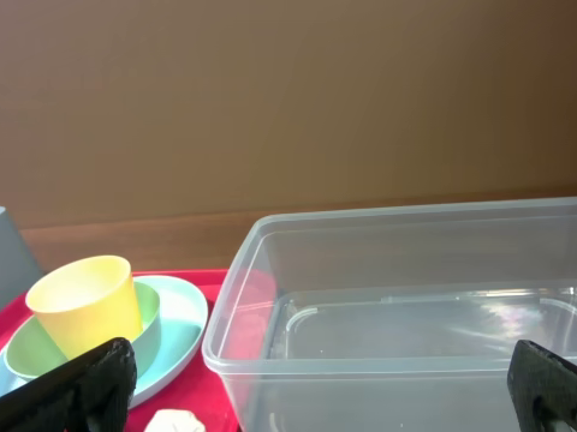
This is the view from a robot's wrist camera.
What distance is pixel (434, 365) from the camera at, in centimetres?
18.8 centimeters
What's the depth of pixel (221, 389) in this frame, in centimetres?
31.9 centimeters
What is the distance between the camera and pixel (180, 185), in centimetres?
63.5 centimeters
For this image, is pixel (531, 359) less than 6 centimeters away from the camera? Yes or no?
No
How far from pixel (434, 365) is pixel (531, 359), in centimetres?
11.7 centimeters
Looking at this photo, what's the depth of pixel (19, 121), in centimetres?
61.4 centimeters
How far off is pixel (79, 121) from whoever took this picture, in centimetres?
60.3 centimeters
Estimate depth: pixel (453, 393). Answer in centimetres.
19.9 centimeters
